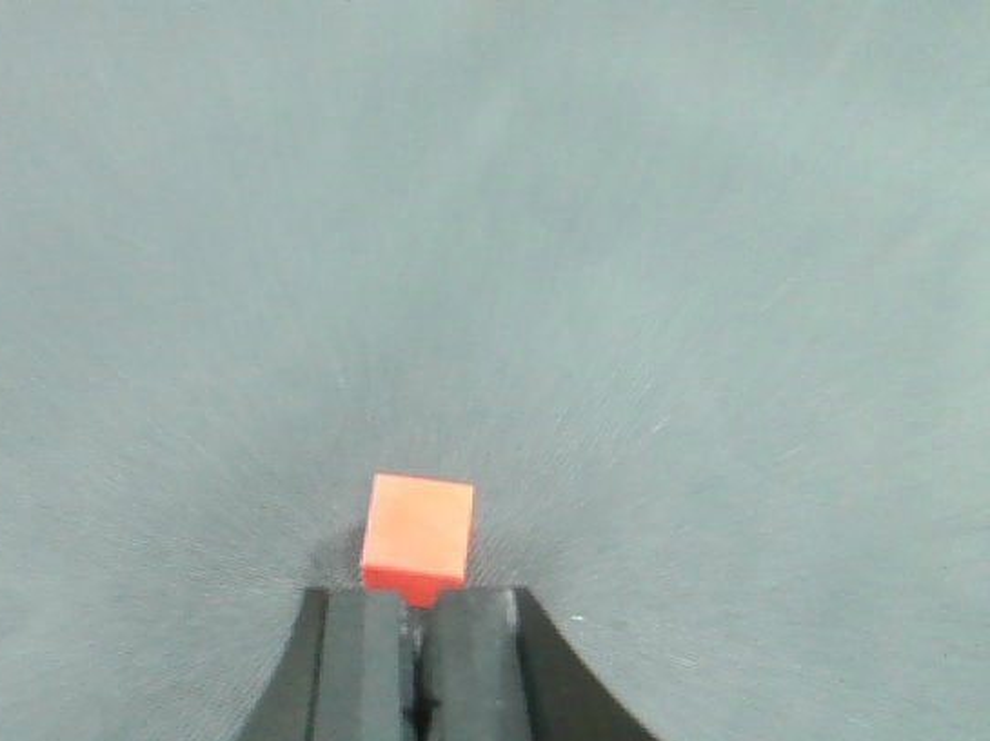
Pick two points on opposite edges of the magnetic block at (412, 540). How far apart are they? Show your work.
Real span ≈ 3.5 cm
Edge pixels: (365, 533), (467, 548)
Apparent span = √((467 − 365)² + (548 − 533)²) = 103 px
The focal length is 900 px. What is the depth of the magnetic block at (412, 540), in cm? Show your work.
Depth = focal length × real span / apparent span = 900 × 3.5 / 103 = 30.6 cm
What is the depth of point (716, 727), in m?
0.306
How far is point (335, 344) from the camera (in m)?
0.385
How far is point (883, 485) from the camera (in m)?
0.358
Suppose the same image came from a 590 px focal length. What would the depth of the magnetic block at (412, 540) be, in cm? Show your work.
Depth = focal length × real span / apparent span = 590 × 3.5 / 103 = 20.0 cm
